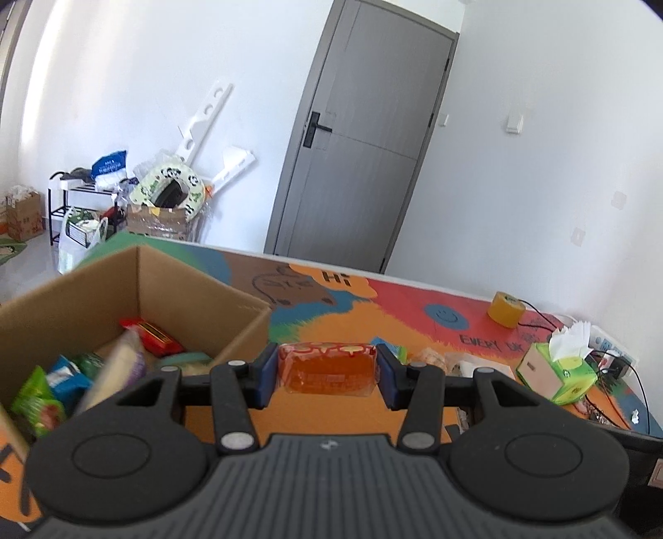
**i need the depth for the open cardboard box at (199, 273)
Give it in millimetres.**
245mm

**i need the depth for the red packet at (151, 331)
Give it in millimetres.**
259mm

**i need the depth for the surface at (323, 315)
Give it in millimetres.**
434mm

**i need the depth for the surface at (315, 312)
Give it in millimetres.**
439mm

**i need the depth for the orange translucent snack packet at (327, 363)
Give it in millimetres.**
130mm

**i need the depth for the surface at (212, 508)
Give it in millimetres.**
39mm

